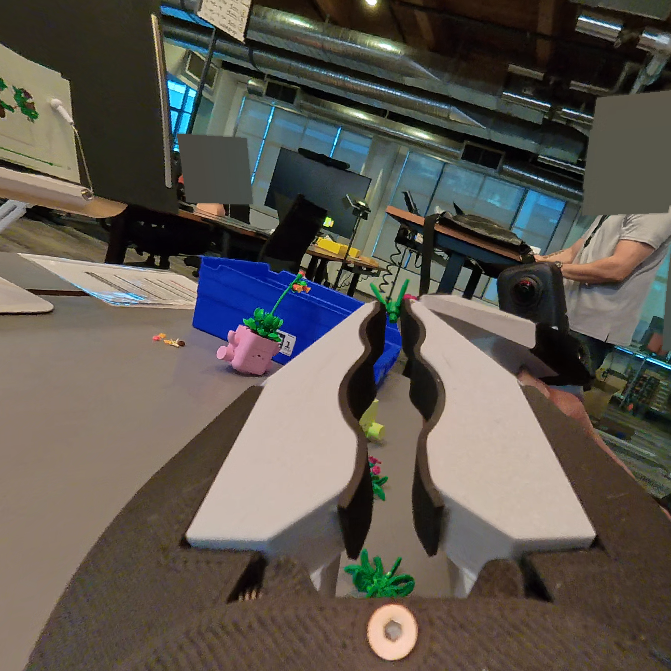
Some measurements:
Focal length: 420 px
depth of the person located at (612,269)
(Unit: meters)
Around 1.539 meters.
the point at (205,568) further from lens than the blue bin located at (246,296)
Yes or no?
no
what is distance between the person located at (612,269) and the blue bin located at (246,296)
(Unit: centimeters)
I'd say 156.6 centimeters.
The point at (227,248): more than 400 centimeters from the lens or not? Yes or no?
no
